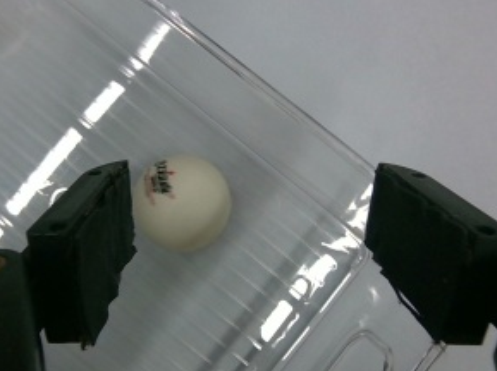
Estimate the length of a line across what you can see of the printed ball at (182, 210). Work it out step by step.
Real size ≈ 4.0 cm
Endpoints: (182, 155), (182, 249)
Apparent size = 249 − 155 = 94 px
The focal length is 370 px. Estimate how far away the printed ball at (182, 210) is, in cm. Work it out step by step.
Depth = focal length × real size / apparent size = 370 × 4.0 / 94 = 15.7 cm
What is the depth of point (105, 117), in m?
0.180
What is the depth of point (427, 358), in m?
0.181
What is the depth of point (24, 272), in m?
0.065
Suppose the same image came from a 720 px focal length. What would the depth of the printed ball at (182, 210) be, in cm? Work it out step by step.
Depth = focal length × real size / apparent size = 720 × 4.0 / 94 = 30.6 cm
